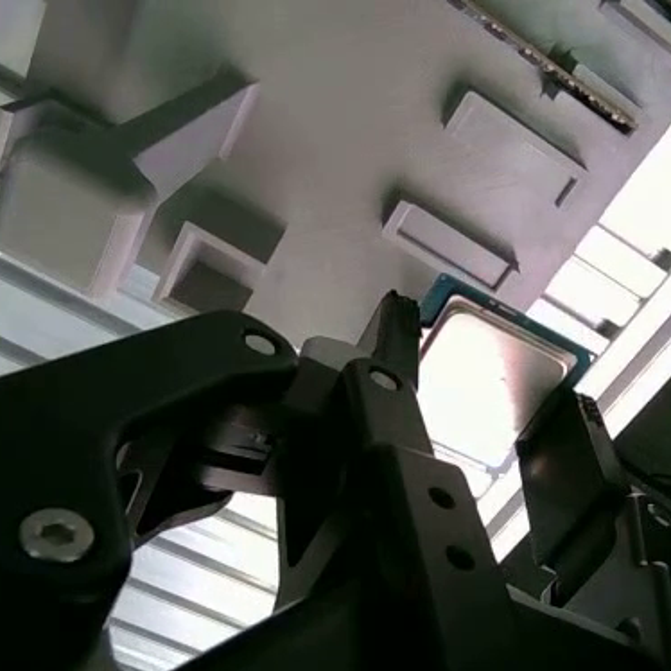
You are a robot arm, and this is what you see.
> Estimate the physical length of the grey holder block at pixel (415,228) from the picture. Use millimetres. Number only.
55
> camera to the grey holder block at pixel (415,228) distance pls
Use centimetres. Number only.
28.9
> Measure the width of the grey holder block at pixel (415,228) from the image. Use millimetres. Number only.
17
